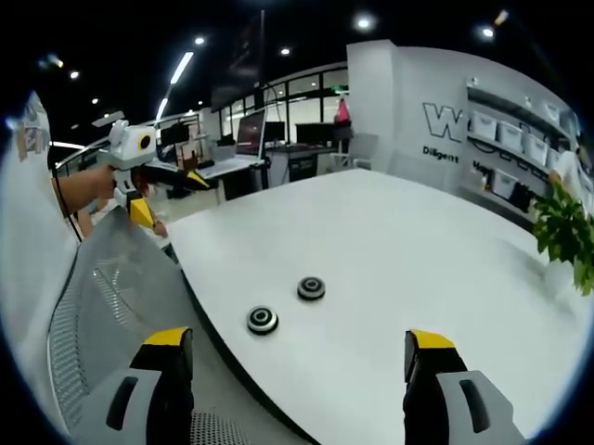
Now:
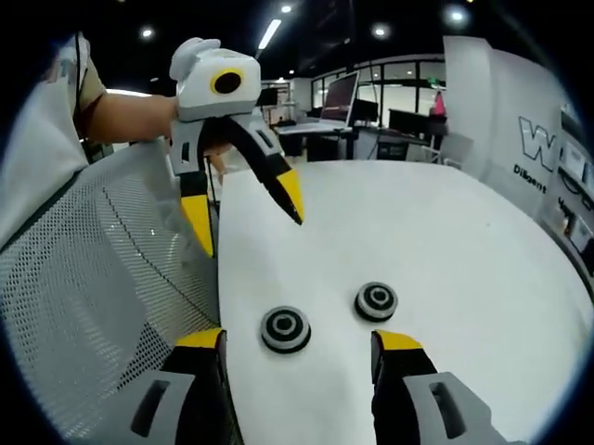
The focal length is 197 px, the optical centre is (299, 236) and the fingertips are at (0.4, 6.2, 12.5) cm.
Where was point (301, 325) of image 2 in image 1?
[271, 314]
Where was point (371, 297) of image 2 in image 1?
[306, 285]
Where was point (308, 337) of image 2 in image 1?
[277, 320]
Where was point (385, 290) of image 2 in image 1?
[315, 280]
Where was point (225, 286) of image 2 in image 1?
[204, 301]
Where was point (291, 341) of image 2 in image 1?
[267, 325]
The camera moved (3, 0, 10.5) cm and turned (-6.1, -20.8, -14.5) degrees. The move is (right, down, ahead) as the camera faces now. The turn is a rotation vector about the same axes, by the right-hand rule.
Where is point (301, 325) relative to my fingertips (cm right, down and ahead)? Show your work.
Match in image 1: (271, 314)
Lens distortion: small
With the camera's turn undone = (271, 314) rotated by (6.1, 20.8, 14.5) degrees = (327, 290)
Shift in y = 290 - 325 = -35 px
Pixels from centre = 290 - 236 = 54 px
Depth = (focal length · move down - pixels from centre · move ahead) / shift = (197 · 0 - 54 · 10.5) / (-35) = (0 - 567) / (-35) = -567 / (-35) = 16.2 cm
Right of the camera ≈ 0.2 cm
Down from the camera ≈ 8.0 cm
Offset = (right, down, depth) - fingertips = (0.2, 8.0, 16.2) - (0.4, 6.2, 12.5) = (-0.2, 1.8, 3.7) cm
Between the fingers? no
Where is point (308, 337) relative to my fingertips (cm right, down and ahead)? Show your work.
Match in image 1: (277, 320)
Lens distortion: too large to triangulate
Depth by eye ≈ 15.5 cm
Right of the camera ≈ 0.8 cm
Down from the camera ≈ 8.9 cm
Offset = (right, down, depth) - fingertips = (0.8, 8.9, 15.5) - (0.4, 6.2, 12.5) = (0.4, 2.7, 3.0) cm
Between the fingers? no
